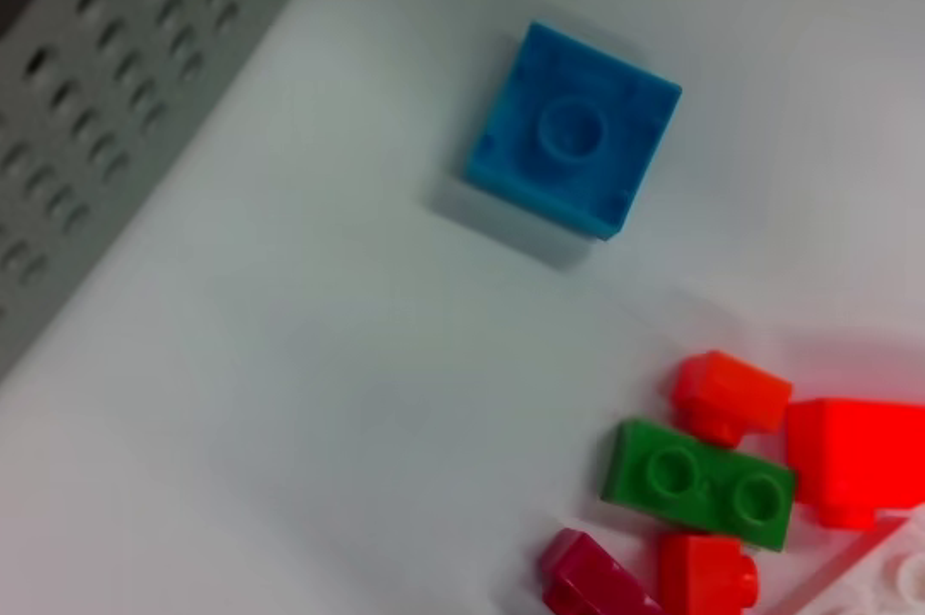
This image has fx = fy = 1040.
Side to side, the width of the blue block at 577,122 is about 31 mm.
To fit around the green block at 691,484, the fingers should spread 15 mm.
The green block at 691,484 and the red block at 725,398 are 16 mm apart.
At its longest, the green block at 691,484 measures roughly 33 mm.
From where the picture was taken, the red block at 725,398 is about 188 mm away.
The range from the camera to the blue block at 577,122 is 201 mm.
